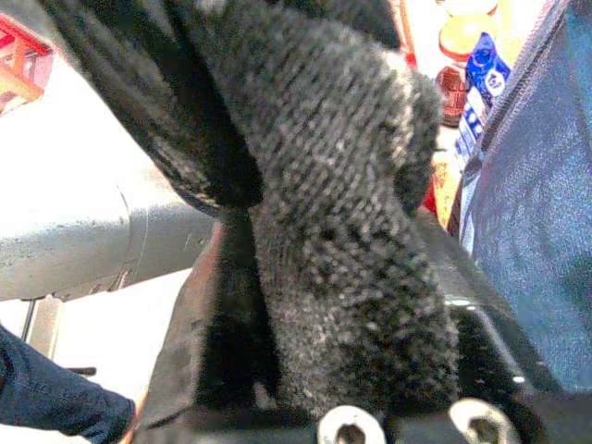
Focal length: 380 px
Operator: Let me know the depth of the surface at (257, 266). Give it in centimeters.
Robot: About 6.1 cm
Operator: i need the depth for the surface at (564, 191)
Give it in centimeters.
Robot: About 21.2 cm
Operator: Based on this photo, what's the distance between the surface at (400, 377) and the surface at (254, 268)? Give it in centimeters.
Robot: About 2.8 cm
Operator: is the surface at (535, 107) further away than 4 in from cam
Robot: Yes
